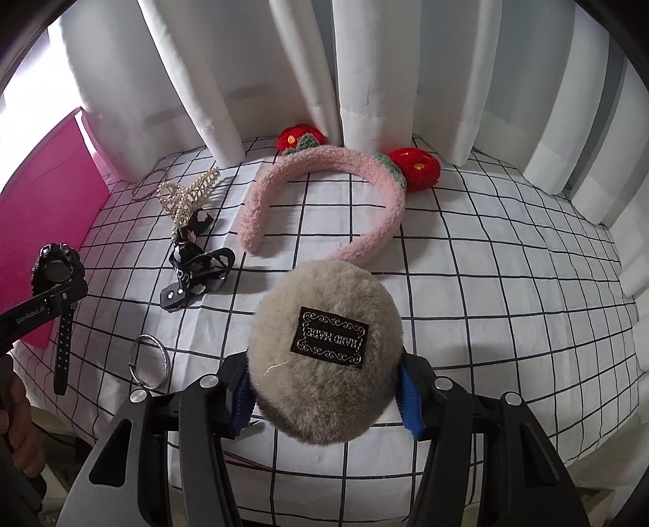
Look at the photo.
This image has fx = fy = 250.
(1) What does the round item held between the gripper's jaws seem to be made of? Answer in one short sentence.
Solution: It seems to be made of soft, fluffy fur or faux fur.
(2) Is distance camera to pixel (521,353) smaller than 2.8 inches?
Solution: No.
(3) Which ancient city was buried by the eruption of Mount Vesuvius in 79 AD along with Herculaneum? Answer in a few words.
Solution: Pompeii
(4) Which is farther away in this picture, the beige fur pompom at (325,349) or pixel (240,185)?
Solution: Pixel (240,185).
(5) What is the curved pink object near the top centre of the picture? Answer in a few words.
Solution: A fuzzy headband
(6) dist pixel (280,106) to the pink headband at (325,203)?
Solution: 6.9 inches.
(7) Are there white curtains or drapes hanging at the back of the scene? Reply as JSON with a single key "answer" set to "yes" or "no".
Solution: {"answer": "yes"}
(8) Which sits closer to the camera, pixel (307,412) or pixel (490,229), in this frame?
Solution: Pixel (307,412).
